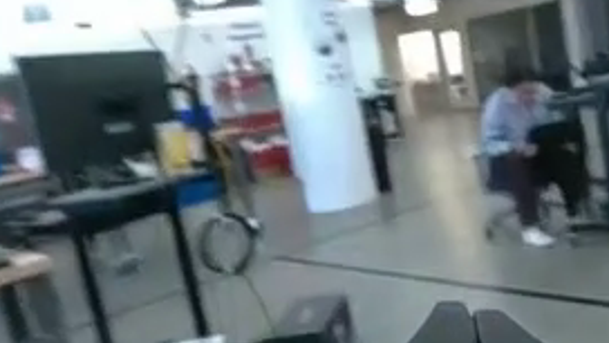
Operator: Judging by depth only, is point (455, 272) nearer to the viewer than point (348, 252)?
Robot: yep
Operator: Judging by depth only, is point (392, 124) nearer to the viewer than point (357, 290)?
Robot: nope
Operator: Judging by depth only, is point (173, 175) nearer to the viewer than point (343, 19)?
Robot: yep
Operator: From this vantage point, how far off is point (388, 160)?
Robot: 6.40 meters
